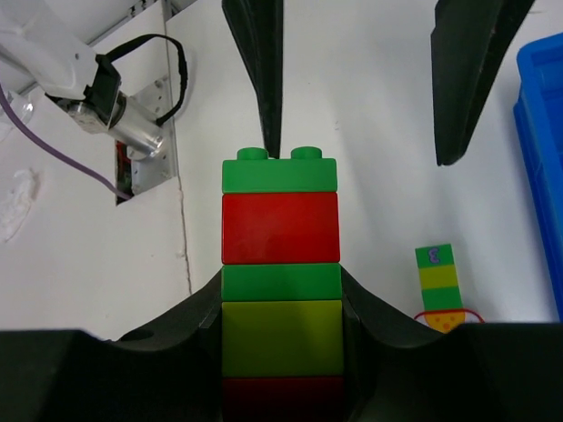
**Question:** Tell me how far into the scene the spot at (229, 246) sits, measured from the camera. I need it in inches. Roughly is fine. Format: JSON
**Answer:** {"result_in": 4}

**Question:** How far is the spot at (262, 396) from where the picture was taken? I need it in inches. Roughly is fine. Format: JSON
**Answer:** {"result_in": 3}

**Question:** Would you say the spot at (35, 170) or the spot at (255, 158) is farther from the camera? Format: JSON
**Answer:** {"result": "spot at (35, 170)"}

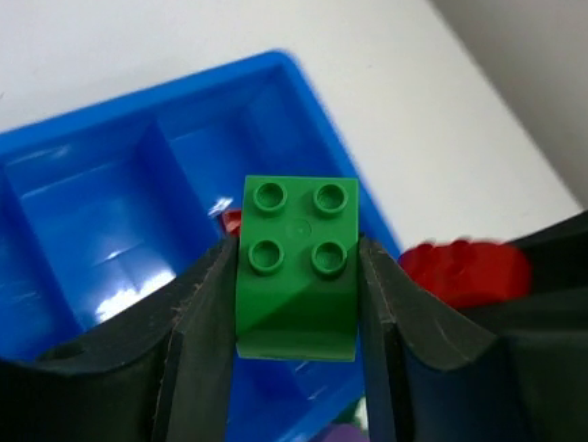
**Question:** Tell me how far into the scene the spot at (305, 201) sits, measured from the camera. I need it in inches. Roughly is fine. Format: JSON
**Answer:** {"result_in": 6}

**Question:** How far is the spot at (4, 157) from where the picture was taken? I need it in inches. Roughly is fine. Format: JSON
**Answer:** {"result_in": 10}

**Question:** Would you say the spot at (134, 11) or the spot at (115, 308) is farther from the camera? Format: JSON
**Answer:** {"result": "spot at (134, 11)"}

